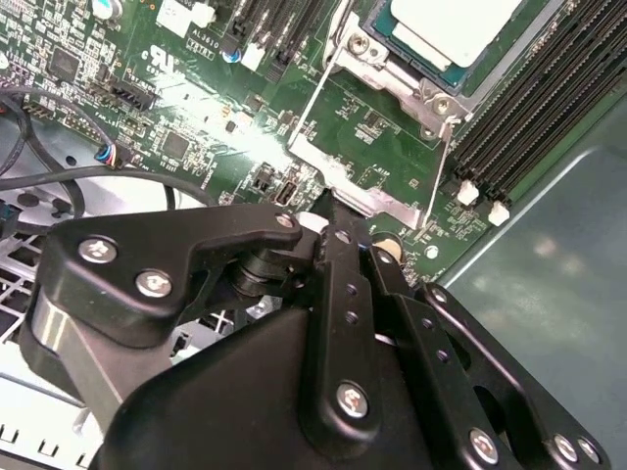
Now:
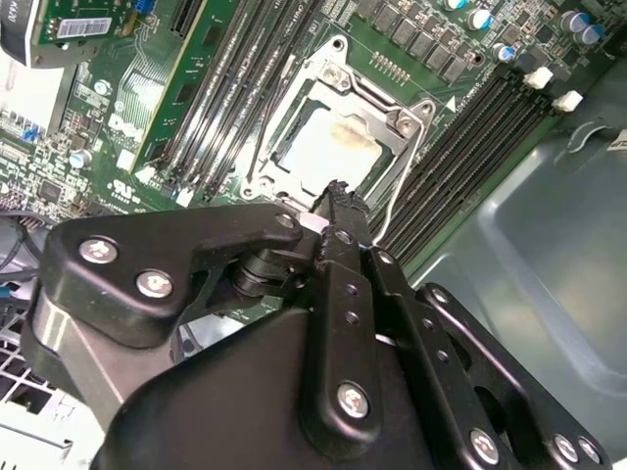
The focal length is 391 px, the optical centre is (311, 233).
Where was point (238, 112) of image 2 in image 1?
out of view
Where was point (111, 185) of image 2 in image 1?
[147, 54]
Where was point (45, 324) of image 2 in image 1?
on the gripper
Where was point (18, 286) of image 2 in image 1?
[19, 210]
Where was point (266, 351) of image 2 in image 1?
on the gripper
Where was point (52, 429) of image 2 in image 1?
hidden
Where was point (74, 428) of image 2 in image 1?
hidden
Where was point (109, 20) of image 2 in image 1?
out of view
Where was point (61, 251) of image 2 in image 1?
on the gripper
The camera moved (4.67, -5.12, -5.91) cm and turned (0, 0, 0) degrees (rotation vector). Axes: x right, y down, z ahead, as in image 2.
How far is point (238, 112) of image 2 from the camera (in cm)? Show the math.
Same point in image 1: out of view, so can't triangulate
Depth by eye ≈ 20.4 cm
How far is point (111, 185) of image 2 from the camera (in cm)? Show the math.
Same point in image 1: (147, 54)
Lens distortion: small
With the camera's turn undone = (147, 54) rotated by (0, 0, 0) degrees = (147, 54)
Parallax in y = 54 - 185 = -131 px
Pixels from centre = 54 - 233 = -179 px
Depth = (focal length × move down - pixels from centre × move ahead) / parallax = (391 × (-5.12) - (-179) × (-5.91)) / (-131) = (-2001.92 - 1057.89) / (-131) = -3059.81 / (-131) = 23.4 cm
